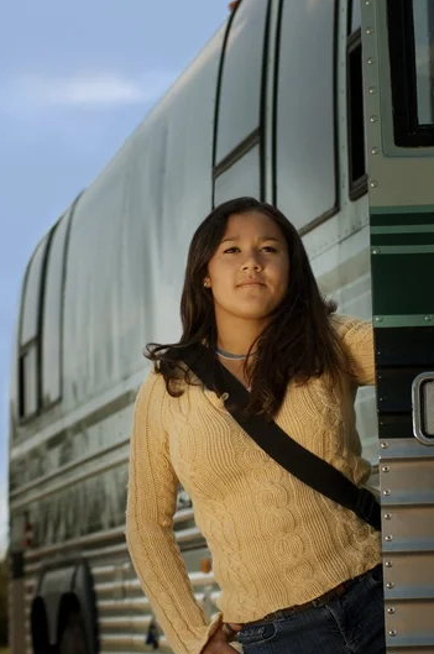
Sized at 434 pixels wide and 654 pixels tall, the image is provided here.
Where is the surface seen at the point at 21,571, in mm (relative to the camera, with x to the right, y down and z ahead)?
(-1352, 1694, 15188)

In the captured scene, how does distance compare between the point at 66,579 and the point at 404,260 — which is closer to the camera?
the point at 404,260

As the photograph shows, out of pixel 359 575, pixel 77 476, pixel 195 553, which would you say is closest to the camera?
pixel 359 575

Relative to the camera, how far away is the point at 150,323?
418 inches

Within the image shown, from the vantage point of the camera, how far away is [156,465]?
17.9ft

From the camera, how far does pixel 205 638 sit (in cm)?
524

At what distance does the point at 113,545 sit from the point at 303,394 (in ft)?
21.3

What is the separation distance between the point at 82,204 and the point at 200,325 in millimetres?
8063

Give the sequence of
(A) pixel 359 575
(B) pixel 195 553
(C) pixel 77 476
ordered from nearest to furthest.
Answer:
(A) pixel 359 575 → (B) pixel 195 553 → (C) pixel 77 476

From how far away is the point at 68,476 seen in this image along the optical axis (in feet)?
43.5

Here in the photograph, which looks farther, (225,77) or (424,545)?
(225,77)

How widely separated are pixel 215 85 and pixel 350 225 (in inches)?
101

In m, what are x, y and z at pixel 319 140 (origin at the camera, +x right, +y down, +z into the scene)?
(0.35, -0.64, 7.55)

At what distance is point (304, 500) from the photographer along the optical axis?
5.14m

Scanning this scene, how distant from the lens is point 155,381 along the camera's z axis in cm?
547

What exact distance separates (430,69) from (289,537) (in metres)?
1.28

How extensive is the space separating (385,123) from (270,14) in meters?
3.30

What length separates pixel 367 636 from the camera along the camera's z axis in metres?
5.11

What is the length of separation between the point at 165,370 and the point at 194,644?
68 centimetres

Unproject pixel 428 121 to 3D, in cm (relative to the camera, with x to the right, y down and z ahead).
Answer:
(53, -52, 555)

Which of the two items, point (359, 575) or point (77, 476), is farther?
point (77, 476)

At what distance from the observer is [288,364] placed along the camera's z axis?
524 centimetres

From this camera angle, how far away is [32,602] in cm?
1447
